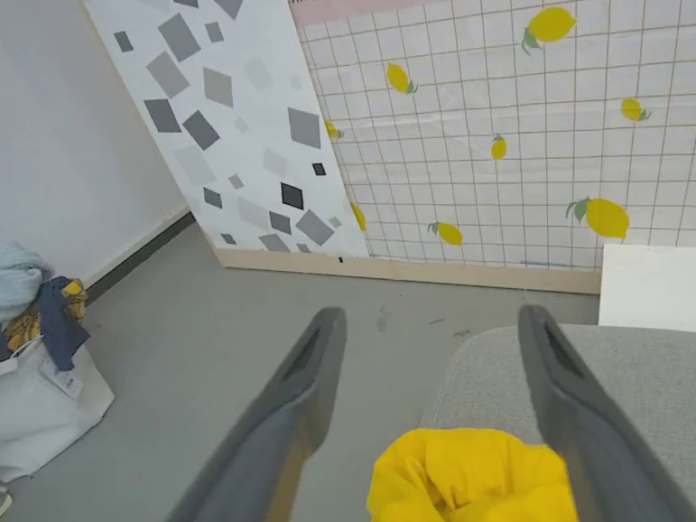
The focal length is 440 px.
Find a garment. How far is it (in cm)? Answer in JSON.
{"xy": [65, 334], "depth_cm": 89.4}
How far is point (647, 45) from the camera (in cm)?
66.7
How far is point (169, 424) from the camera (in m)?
0.959
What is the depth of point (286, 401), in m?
0.081
